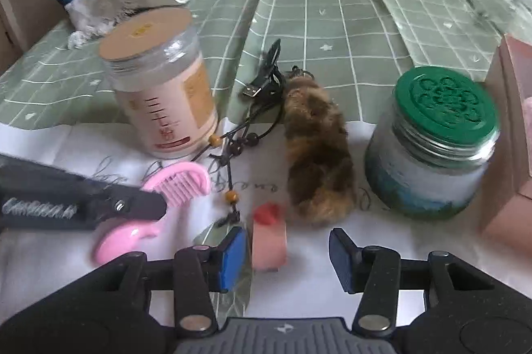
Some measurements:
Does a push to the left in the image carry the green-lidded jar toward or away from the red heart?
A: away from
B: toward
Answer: B: toward
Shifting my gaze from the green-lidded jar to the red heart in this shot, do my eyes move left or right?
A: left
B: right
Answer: A: left
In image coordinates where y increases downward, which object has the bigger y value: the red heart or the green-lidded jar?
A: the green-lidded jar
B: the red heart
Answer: B: the red heart
